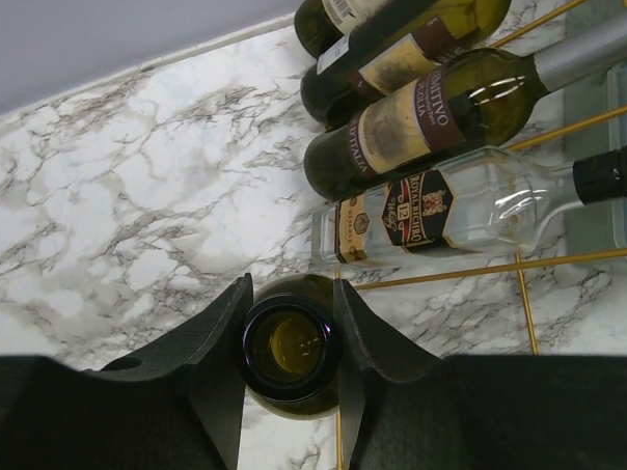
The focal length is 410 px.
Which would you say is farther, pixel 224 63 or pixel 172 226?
pixel 224 63

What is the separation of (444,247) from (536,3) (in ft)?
1.290

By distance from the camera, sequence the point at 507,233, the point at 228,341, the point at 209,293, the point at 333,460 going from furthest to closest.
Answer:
the point at 209,293, the point at 333,460, the point at 507,233, the point at 228,341

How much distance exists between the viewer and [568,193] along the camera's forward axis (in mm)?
240

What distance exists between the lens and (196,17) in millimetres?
482

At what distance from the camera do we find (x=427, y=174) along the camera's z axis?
0.300 metres

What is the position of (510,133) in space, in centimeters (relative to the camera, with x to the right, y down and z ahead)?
(14.1, -7.3, 29.0)

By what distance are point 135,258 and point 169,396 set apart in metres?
0.433

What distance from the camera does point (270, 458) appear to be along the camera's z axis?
0.398 meters

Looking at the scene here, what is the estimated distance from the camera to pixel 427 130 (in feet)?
0.990

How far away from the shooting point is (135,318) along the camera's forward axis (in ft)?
1.447

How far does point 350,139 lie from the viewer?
359mm

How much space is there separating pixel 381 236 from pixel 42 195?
1.364 ft

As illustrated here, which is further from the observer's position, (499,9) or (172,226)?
(172,226)

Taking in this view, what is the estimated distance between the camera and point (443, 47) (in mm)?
323

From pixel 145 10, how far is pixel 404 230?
0.386 metres

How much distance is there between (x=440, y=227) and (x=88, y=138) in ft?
1.440

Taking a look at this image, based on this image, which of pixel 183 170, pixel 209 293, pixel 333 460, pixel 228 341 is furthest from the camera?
pixel 183 170

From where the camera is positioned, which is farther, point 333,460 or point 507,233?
point 333,460

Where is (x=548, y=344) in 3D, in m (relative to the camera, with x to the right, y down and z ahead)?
(0.233, 0.109, 0.401)

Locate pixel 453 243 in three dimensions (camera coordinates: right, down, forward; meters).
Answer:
(0.096, 0.006, 0.281)

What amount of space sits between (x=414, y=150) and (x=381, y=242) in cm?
7.6

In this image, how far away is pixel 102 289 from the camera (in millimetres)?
451
